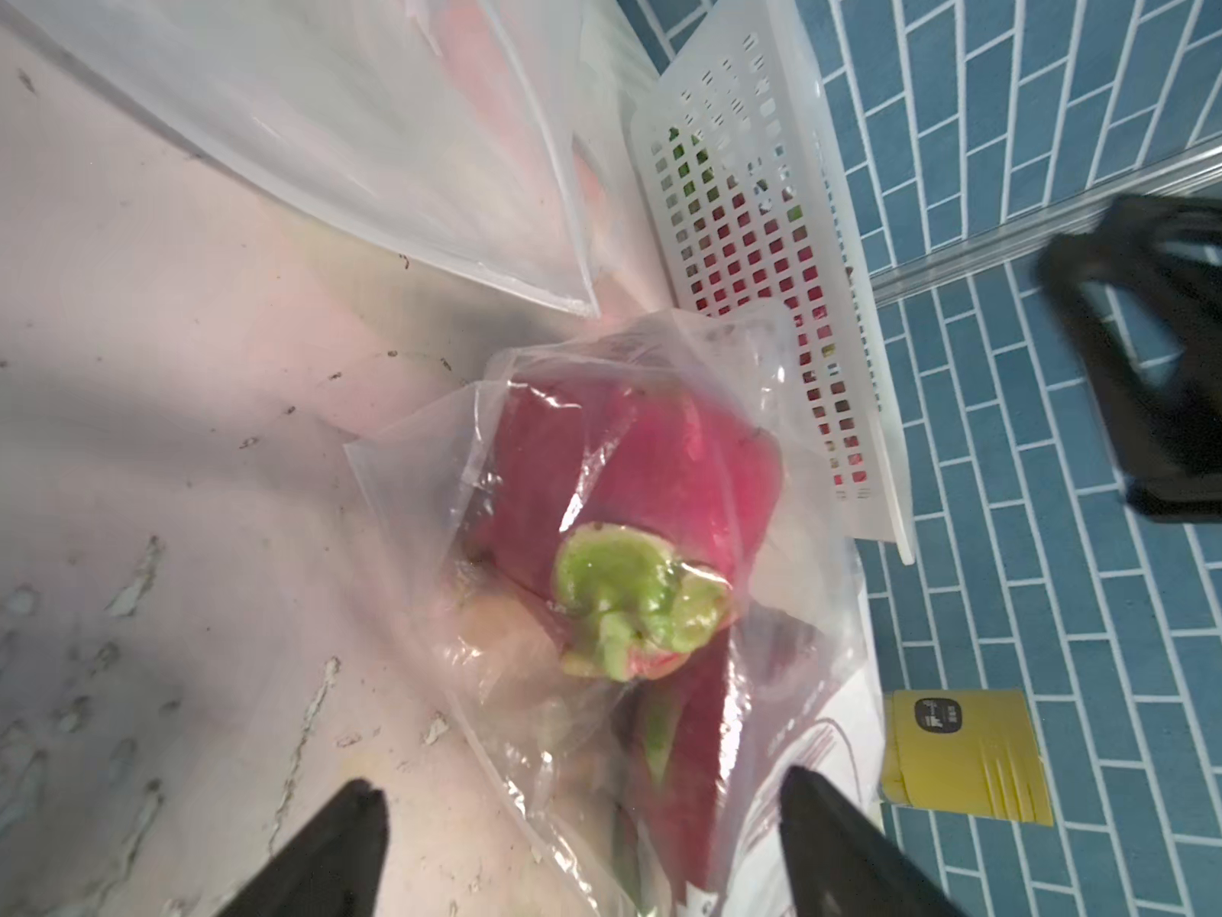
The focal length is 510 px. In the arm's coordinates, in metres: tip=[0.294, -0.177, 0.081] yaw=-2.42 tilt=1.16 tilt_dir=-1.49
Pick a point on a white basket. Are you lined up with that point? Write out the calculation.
White basket: at (743, 192)
Spot straight below the gripper: (371, 759)
Gap right in the image ~ 0.151 m
Gap up in the image ~ 0.272 m
Image right, in the arm's axes = (cos(yaw), sin(yaw)) = (cos(-2.42), sin(-2.42)) = (-0.751, -0.661)
Image up, in the arm's axes = (-sin(yaw), cos(yaw)) = (0.661, -0.751)
Move = gap right * image right + gap up * image up = 0.151 * (-0.751, -0.661) + 0.272 * (0.661, -0.751) = (0.066, -0.304) m
Goal = tip + move = (0.294, -0.177) + (0.066, -0.304) = (0.360, -0.481) m
Length of the move = sqrt(0.066**2 + (-0.304)**2) = 0.311 m
Lined up (within 0.02 m)? 0.311 >= 0.02, so no
